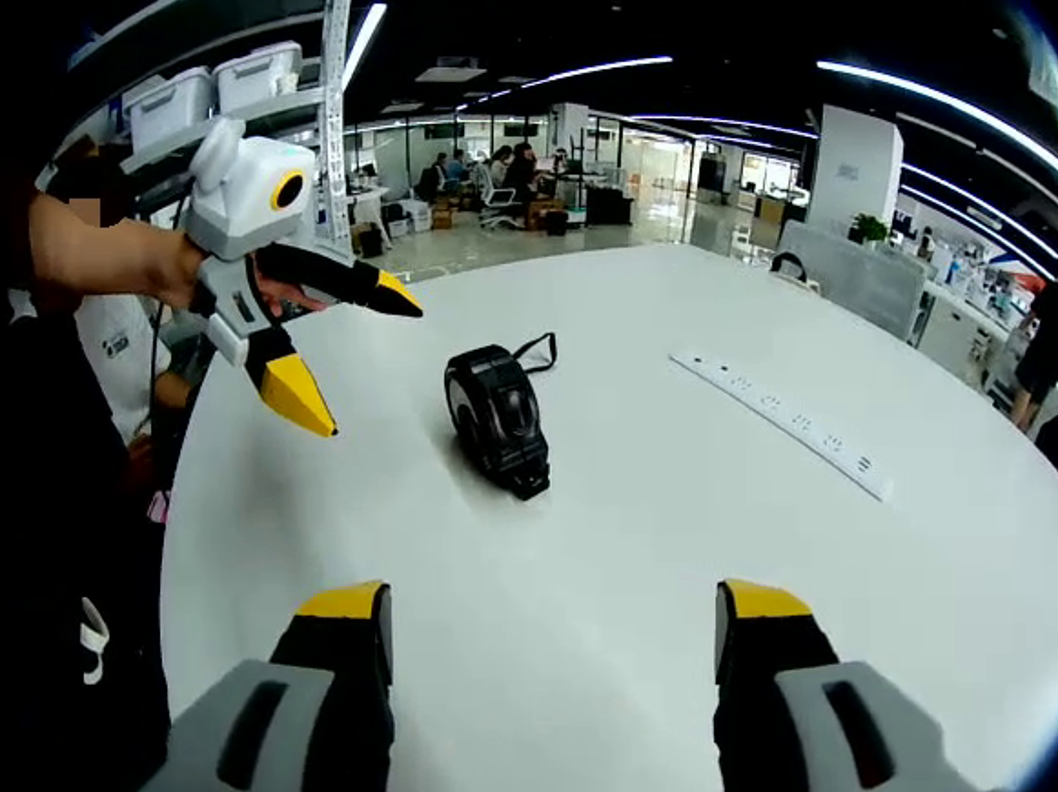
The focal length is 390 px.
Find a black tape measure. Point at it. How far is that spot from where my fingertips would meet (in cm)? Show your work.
Where the fingertips would meet: at (568, 580), depth ≈ 12.5 cm
Black tape measure: at (499, 421), depth ≈ 24.8 cm
Ahead = object depth − fingertip depth = 24.8 − 12.5 = 12.3 cm
Right of the fingertips ≈ -4.1 cm
Down from the fingertips ≈ -5.1 cm
Distance = √(ahead² + right² + down²) = √(12.3² + (-4.1)² + (-5.1)²) = 13.9 cm
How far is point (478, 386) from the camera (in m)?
0.248
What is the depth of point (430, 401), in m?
0.361
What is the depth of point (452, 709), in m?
0.147
